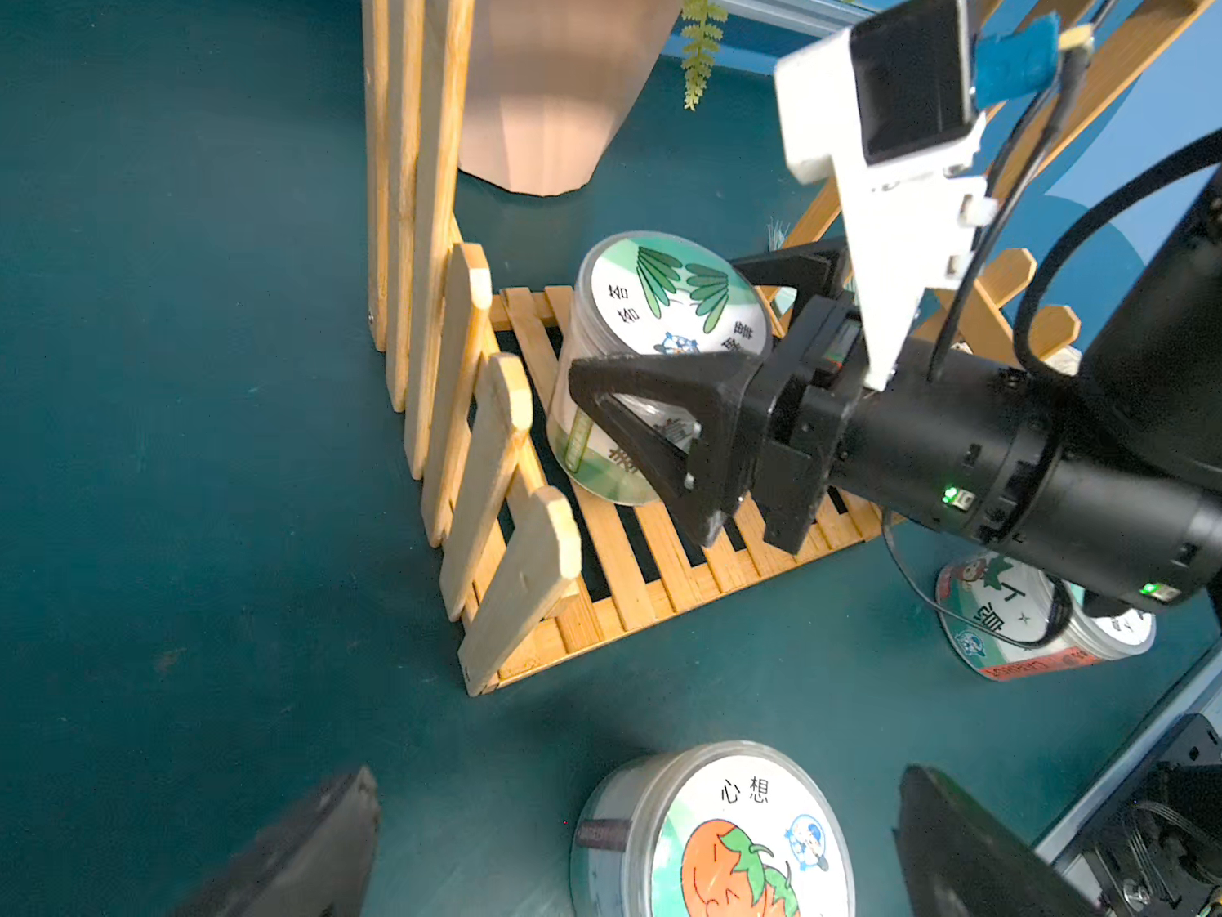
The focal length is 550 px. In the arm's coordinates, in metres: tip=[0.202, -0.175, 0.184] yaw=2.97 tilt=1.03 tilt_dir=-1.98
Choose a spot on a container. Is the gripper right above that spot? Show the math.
Container: pixel (714, 820)
Going straight down, the gripper lands at: (484, 797)
Offset right in the picture: about 0.066 m
Offset up in the picture: about -0.008 m
Picture right, in the arm's axes = (cos(yaw), sin(yaw)) = (cos(2.97), sin(2.97)) = (-0.985, 0.171)
Picture up, in the arm's axes = (-sin(yaw), cos(yaw)) = (-0.171, -0.985)
Move = offset right * picture right + offset up * picture up = 0.066 * (-0.985, 0.171) + (-0.008) * (-0.171, -0.985) = (-0.064, 0.019) m
Goal = tip + move = (0.202, -0.175) + (-0.064, 0.019) = (0.138, -0.156) m
Length of the move = sqrt((-0.064)^2 + 0.019^2) = 0.067 m
Lined up (within 0.02 m)? 0.067 >= 0.02, so no
